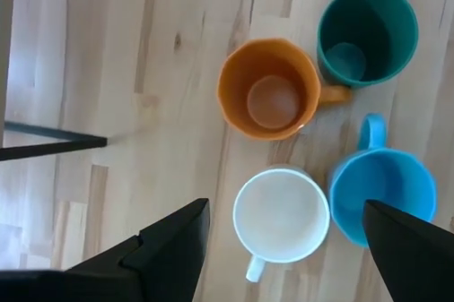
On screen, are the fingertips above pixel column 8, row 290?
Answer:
Yes
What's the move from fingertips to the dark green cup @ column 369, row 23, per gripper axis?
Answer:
9.2 centimetres to the right, 8.4 centimetres up, 20.7 centimetres forward
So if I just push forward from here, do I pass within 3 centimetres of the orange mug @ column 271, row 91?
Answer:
Yes
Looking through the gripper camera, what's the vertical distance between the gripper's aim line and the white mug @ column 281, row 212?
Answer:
10.6 centimetres down
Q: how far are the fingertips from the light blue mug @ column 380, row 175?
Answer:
Approximately 25.3 centimetres
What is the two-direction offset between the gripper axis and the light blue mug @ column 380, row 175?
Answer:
12.5 centimetres to the right, 7.3 centimetres down
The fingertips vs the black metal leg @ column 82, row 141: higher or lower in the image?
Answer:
Lower
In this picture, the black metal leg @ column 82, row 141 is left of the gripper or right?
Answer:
Left
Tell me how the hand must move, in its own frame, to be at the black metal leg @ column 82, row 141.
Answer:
20.7 centimetres to the left, 3.3 centimetres down, 20.8 centimetres forward
